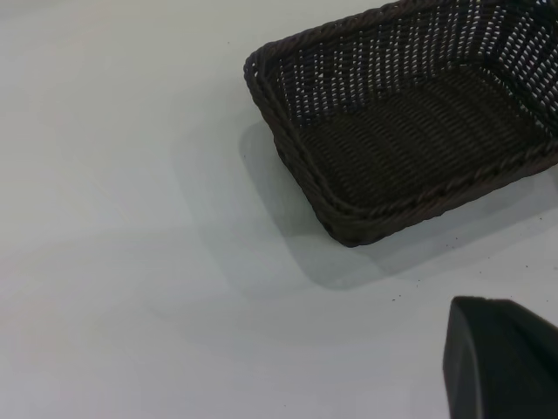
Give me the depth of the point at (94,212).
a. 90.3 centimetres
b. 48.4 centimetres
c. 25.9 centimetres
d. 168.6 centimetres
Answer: b
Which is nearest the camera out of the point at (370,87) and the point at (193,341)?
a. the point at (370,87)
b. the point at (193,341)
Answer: b
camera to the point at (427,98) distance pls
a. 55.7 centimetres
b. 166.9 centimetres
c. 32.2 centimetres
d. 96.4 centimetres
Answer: a
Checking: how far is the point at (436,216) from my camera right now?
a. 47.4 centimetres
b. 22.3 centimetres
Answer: a
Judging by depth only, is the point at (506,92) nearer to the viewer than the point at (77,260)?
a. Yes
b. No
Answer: b
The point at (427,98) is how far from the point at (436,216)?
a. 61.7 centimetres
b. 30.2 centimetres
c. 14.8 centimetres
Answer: c
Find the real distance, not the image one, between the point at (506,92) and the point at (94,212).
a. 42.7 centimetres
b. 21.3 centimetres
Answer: a
